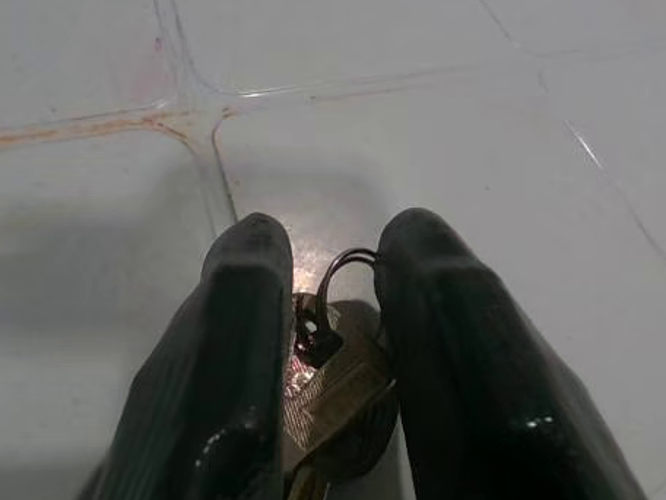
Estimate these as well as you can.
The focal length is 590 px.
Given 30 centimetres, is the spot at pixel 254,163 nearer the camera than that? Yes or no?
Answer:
yes
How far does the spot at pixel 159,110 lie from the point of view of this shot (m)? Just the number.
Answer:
0.125
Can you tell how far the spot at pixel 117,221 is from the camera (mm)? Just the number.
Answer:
111
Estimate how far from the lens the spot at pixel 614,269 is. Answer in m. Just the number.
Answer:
0.141
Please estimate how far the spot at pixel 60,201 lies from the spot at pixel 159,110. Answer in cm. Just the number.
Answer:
2.9
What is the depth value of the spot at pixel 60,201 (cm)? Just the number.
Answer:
11.0
